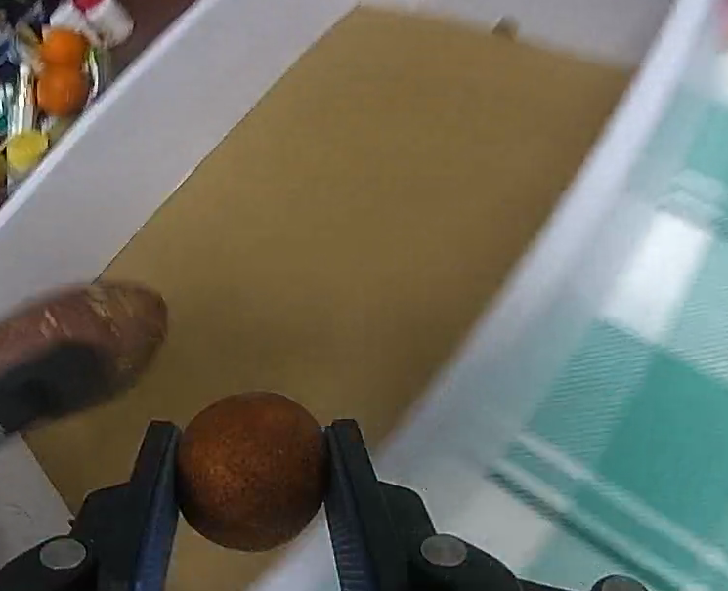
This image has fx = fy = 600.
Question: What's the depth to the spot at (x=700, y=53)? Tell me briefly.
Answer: The depth of the spot at (x=700, y=53) is 9.8 inches.

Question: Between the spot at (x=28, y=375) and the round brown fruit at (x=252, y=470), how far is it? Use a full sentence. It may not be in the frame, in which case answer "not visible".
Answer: In the real scene, the round brown fruit at (x=252, y=470) and the spot at (x=28, y=375) are separated by 3.2 inches, point to point.

